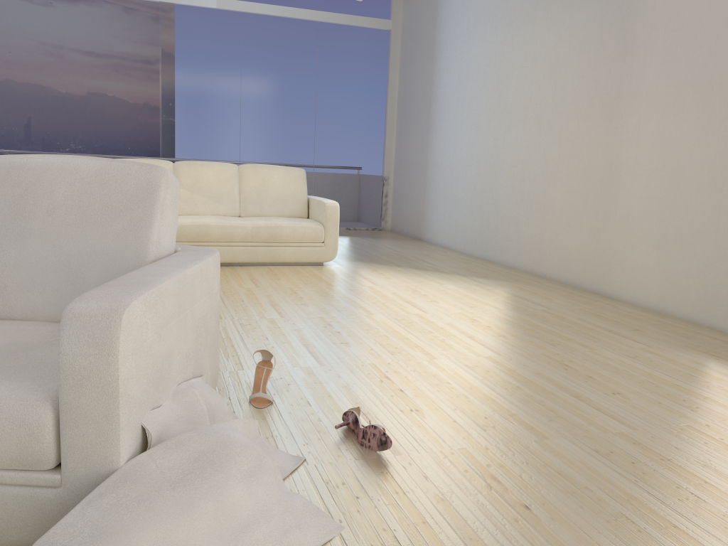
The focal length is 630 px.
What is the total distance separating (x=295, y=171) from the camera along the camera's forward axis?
19.7 feet

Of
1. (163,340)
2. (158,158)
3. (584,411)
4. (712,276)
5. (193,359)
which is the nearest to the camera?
(163,340)

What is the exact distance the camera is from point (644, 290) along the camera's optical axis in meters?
4.37

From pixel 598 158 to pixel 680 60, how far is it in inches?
37.0

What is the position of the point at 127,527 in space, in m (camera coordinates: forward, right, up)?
(1.17, -0.44, -0.47)

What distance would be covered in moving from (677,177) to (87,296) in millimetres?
3868

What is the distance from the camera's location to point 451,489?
5.71ft

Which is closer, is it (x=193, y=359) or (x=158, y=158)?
(x=193, y=359)

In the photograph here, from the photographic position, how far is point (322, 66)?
839 centimetres

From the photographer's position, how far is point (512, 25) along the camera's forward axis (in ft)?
19.5

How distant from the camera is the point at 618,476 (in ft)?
6.11

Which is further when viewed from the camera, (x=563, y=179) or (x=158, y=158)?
(x=158, y=158)

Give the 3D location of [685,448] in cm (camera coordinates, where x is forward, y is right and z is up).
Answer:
(208, 106, -58)

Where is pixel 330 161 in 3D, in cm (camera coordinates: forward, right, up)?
(864, -45, 152)

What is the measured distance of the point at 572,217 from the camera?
16.8 feet

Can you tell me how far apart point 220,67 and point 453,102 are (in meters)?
3.04

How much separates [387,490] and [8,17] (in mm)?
12660

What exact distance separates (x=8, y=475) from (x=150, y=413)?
297 mm

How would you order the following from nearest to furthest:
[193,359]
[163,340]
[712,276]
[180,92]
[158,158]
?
1. [163,340]
2. [193,359]
3. [712,276]
4. [180,92]
5. [158,158]

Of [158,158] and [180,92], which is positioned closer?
[180,92]

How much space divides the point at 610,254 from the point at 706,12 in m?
1.70

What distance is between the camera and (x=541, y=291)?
4.80 m

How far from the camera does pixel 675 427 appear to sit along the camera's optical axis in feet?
7.40
